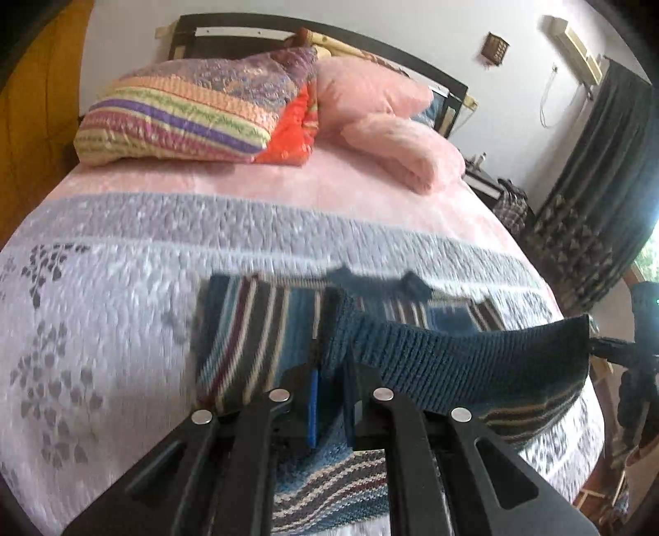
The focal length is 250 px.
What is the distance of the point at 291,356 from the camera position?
10.89 inches

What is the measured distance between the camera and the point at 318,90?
25.13 inches

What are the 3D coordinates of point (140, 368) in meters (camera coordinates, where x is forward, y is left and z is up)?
(0.219, 0.216, -0.101)

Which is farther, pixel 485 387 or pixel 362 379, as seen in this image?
pixel 485 387

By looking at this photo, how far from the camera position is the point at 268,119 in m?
0.45

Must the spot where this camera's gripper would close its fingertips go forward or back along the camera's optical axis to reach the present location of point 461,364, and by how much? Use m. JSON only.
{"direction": "forward", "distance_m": 0.021}

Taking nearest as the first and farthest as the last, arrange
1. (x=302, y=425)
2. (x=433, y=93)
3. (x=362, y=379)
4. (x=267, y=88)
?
1. (x=302, y=425)
2. (x=362, y=379)
3. (x=267, y=88)
4. (x=433, y=93)

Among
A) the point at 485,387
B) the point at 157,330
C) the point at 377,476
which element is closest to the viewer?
the point at 485,387

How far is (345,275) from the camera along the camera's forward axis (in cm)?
39.5

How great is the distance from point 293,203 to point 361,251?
0.18 metres

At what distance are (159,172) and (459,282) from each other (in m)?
0.73

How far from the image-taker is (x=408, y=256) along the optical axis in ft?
1.68

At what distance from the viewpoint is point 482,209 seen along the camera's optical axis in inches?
37.82

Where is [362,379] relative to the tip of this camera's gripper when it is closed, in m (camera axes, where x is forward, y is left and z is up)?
(-0.038, -0.013, -0.003)

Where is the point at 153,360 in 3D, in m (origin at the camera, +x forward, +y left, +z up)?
(0.231, 0.204, -0.093)

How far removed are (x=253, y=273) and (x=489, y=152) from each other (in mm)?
2255

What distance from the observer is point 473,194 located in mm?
1096

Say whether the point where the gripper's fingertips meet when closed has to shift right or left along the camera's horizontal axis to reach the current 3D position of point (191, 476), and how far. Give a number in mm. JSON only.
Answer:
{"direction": "left", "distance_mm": 34}

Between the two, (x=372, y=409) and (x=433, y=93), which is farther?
(x=433, y=93)

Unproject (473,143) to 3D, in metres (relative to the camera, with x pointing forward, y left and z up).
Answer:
(1.597, -1.170, 1.114)

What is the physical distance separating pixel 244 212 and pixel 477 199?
1090 millimetres

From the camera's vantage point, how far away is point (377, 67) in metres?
0.68

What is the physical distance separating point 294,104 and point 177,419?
0.78 meters

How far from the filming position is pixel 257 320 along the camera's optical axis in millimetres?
293

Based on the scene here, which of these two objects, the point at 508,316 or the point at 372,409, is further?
the point at 508,316

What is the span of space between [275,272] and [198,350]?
0.531 feet

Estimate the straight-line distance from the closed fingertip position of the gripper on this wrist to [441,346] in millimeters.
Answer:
80
